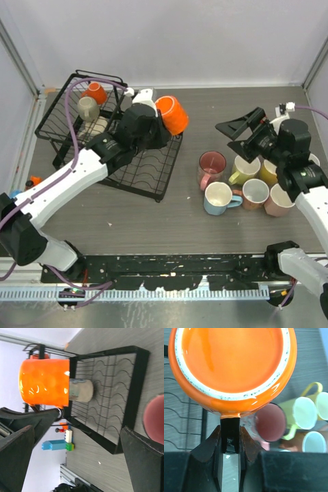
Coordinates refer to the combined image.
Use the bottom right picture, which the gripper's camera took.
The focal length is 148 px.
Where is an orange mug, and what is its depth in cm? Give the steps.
Location: (232, 365)
Endpoints: (173, 373), (292, 373)
Apparent size = 292 - 173 = 119 px
Real size ≈ 7.8 cm
Depth = focal length * real size / apparent size = 148 * 7.8 / 119 = 9.7 cm
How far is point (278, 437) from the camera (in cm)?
32.3
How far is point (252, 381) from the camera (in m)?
0.09
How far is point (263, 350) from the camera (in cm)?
9.6
